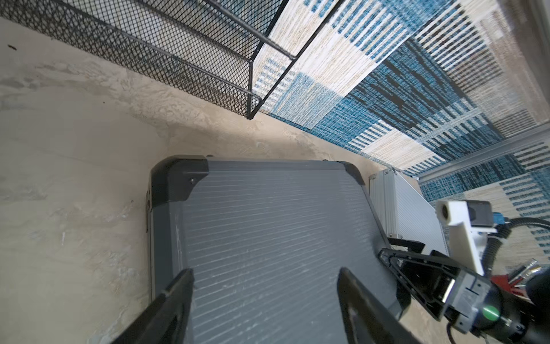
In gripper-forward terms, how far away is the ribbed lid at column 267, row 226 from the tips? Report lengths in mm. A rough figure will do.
Around 81 mm to go.
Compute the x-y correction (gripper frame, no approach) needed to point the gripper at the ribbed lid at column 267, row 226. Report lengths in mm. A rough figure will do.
It's 1 mm to the right and 44 mm down.
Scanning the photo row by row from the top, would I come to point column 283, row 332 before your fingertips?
No.
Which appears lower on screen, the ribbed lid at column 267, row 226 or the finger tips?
In the shot, the finger tips appear lower than the ribbed lid at column 267, row 226.
